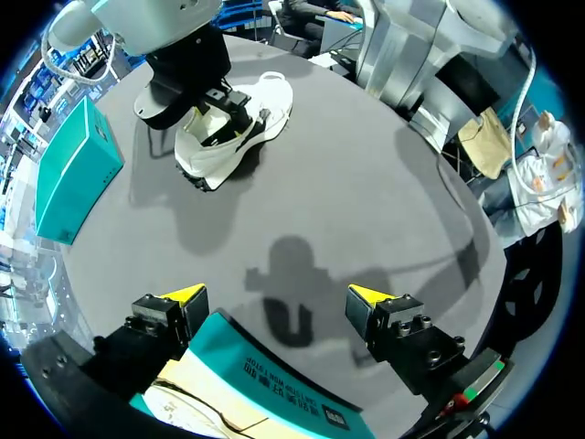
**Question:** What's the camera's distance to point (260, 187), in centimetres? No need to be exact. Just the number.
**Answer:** 33

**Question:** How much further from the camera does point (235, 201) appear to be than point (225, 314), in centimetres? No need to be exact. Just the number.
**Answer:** 5

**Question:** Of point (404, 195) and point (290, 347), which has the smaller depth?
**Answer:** point (290, 347)

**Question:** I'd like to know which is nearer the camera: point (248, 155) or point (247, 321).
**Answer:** point (247, 321)

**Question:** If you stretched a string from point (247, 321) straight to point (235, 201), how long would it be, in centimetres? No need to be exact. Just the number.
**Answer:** 20

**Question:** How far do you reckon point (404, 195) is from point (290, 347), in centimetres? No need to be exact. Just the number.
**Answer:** 36

